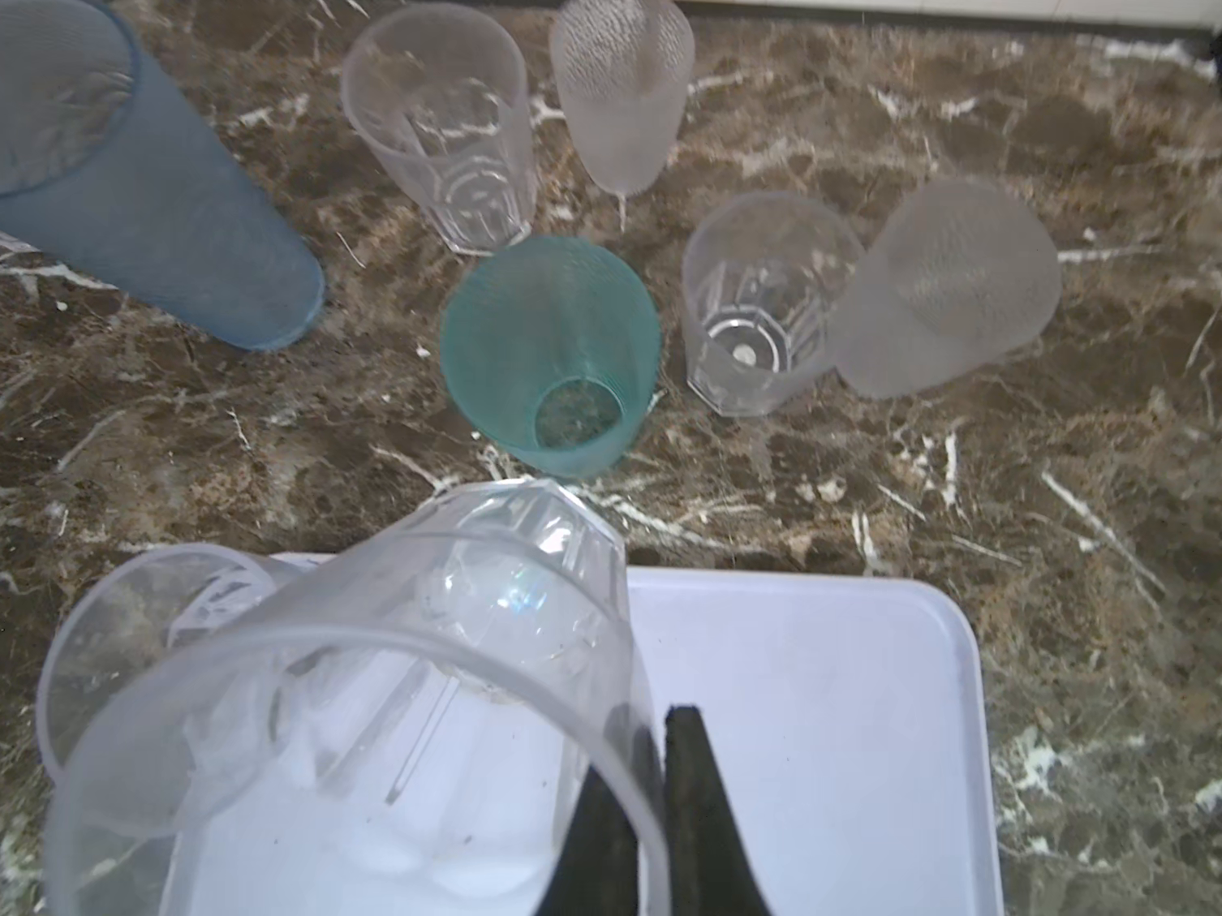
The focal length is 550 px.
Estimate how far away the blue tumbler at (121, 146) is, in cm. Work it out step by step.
True span ≈ 7.6 cm
Edges: (65, 260), (160, 69)
Span in the image = √((160 - 65)² + (260 - 69)²) = 213 px
Depth = focal length × true span / span in the image = 550 × 7.6 / 213 = 19.6 cm
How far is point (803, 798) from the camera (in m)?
0.265
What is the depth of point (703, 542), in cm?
29.7
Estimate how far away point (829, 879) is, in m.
0.258
